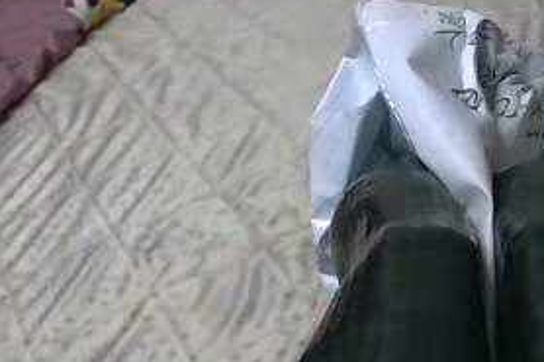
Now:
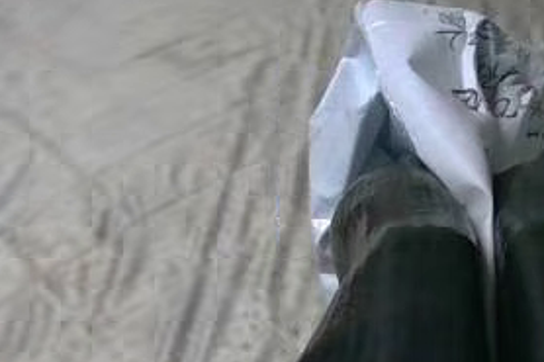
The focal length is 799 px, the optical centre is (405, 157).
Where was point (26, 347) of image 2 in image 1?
[253, 314]
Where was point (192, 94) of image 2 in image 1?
hidden
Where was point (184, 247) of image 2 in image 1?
hidden
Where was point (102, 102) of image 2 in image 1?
[320, 79]
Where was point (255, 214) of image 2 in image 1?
hidden
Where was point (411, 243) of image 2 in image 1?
on the gripper
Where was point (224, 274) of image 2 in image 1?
hidden
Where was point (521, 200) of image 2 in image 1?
on the gripper
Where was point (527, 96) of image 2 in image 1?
on the gripper
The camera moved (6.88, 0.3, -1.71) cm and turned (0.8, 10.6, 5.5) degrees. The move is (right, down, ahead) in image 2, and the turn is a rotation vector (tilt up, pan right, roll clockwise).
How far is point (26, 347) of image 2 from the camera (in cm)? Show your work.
In image 1: (253, 314)
Lens distortion: small
Corrected for the turn = (253, 314) rotated by (-0.8, -10.6, -5.5) degrees = (110, 356)
Shift in x = 110 − 26 = 84 px
Pixels from centre = 110 − 405 = -295 px
Depth = (focal length × move right − pixels from centre × move ahead) / shift = (799 × 6.88 − (-295) × (-1.71)) / 84 = (5497.12 − 504.45) / 84 = 4992.67 / 84 = 59.4 cm
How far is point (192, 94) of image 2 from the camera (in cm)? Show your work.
In image 1: hidden, so can't triangulate
Estimated depth ≈ 86.5 cm
